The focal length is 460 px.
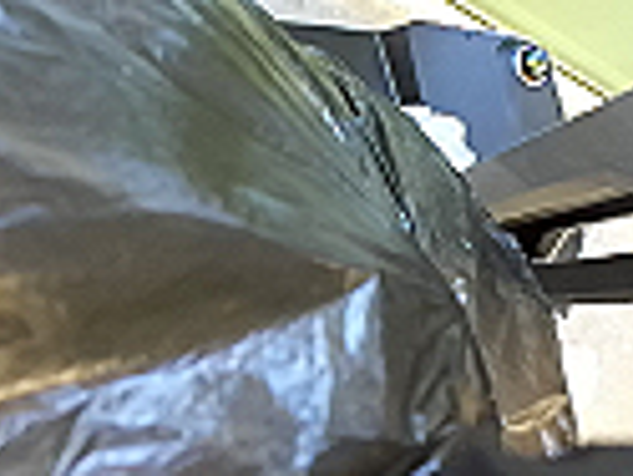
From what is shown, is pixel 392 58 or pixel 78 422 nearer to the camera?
pixel 78 422

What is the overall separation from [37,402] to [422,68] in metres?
0.56

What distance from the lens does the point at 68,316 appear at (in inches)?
4.08

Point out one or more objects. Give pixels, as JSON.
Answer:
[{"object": "bag", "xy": [159, 291]}]

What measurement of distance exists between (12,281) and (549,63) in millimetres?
676

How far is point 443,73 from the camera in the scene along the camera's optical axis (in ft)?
1.86

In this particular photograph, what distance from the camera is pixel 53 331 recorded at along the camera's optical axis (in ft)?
0.33

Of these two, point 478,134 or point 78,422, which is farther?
point 478,134

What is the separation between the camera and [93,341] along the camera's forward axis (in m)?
0.10

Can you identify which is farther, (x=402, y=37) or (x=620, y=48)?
(x=620, y=48)

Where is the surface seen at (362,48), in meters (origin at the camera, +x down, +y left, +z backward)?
(-0.235, -0.057, -0.565)

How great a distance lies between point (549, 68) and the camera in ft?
1.99

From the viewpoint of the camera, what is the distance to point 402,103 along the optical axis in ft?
1.88

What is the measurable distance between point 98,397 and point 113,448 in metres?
0.01

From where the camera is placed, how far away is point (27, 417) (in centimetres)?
9.4

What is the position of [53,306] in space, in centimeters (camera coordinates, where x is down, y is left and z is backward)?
(1.5, 5.8, -10.3)

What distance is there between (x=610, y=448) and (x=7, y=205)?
14.2cm

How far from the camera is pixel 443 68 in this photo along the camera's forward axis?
569 millimetres
